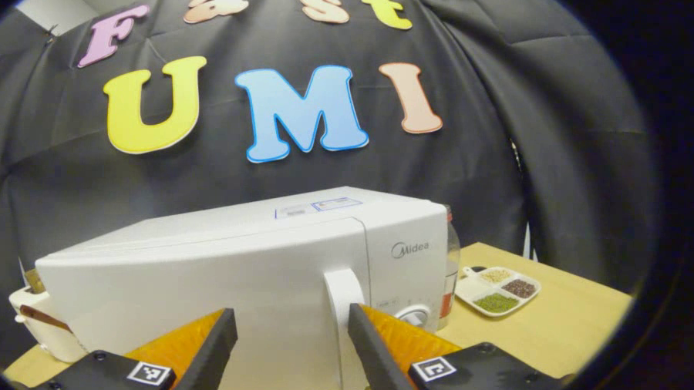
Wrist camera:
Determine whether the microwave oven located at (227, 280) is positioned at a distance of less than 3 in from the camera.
nope
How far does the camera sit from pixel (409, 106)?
approx. 30.5 in
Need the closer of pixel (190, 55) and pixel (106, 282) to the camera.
pixel (106, 282)
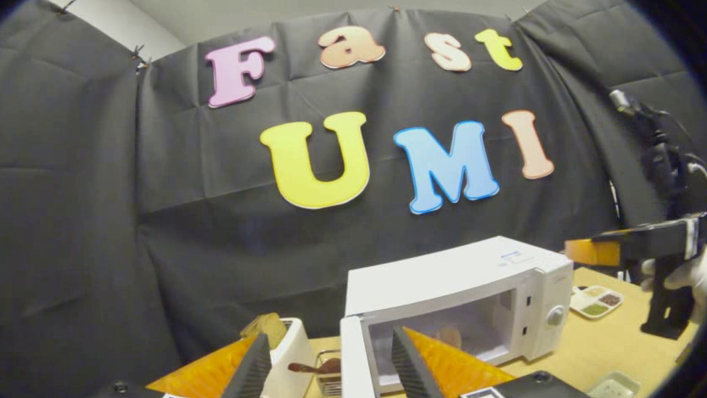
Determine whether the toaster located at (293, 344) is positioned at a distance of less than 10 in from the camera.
nope
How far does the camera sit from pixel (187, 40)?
approx. 73.2 in
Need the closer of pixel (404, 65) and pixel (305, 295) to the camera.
pixel (305, 295)
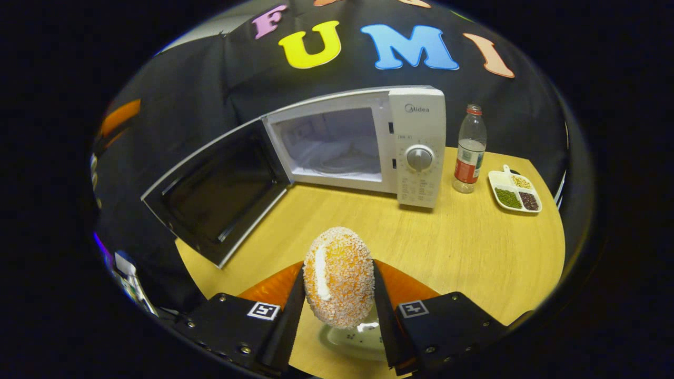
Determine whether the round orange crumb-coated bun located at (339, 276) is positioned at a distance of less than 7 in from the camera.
yep
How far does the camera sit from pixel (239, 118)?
approx. 31.0 in
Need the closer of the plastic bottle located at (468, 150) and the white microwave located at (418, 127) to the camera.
the white microwave
